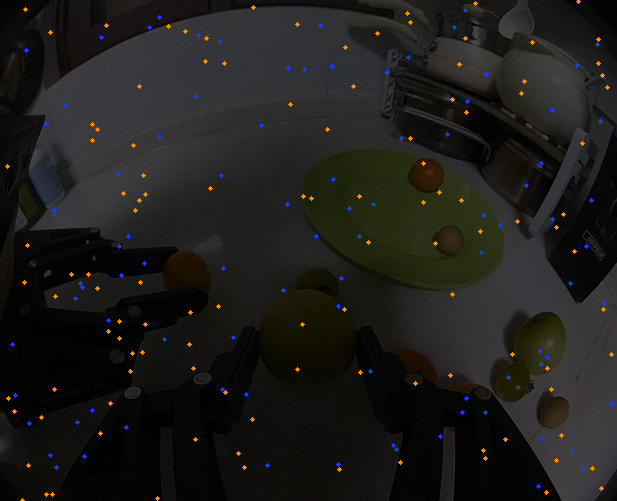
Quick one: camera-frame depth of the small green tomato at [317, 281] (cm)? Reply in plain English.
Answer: 15.7 cm from the camera.
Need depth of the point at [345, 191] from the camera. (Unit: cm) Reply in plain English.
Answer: 25.7 cm from the camera.
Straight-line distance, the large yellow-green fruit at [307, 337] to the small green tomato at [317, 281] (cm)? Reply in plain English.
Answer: Roughly 6.3 cm.
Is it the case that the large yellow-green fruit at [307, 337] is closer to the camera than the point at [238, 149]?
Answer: yes
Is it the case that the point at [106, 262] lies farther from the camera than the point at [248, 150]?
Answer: no
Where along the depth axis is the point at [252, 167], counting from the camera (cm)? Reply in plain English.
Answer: The depth is 30.8 cm.
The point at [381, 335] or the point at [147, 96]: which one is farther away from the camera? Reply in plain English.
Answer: It's the point at [147, 96].
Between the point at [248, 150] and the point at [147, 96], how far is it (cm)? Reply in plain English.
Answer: approx 25.6 cm
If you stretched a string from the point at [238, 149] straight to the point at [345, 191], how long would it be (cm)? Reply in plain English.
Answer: They're about 19.9 cm apart.
